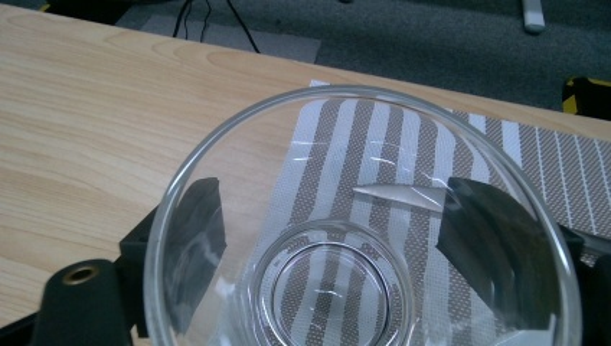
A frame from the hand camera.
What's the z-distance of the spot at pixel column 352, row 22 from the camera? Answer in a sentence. The spot at pixel column 352, row 22 has a depth from the camera of 131.6 cm.
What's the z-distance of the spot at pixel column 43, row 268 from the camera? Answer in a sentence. The spot at pixel column 43, row 268 has a depth from the camera of 16.8 cm.
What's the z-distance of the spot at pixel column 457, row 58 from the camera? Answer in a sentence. The spot at pixel column 457, row 58 has a depth from the camera of 121.7 cm.
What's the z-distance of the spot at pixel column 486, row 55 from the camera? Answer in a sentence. The spot at pixel column 486, row 55 has a depth from the camera of 122.7 cm.
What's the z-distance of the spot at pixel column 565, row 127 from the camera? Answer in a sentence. The spot at pixel column 565, row 127 has a depth from the camera of 21.9 cm.
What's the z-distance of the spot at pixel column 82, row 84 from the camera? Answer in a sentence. The spot at pixel column 82, row 84 has a depth from the camera of 23.4 cm.
